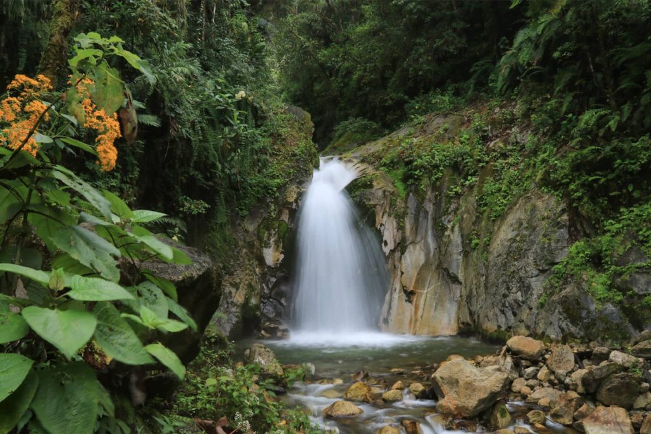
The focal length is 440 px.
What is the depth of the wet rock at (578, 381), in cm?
549.2
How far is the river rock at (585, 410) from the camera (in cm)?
492.2
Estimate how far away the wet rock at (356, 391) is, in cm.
561.3
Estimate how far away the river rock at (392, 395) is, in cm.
557.8
